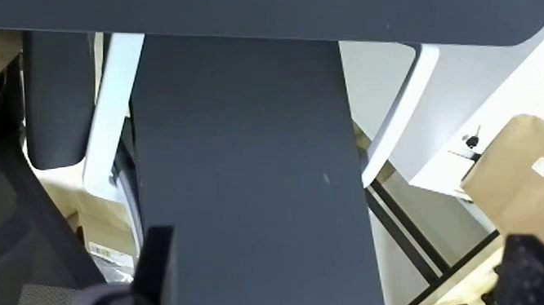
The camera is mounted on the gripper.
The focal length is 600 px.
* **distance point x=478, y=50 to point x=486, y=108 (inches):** 5.2
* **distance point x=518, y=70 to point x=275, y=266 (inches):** 30.1
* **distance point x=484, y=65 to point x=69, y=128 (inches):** 38.9
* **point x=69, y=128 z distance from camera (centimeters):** 78.0
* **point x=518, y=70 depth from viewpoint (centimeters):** 136.3
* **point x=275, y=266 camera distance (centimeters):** 94.3
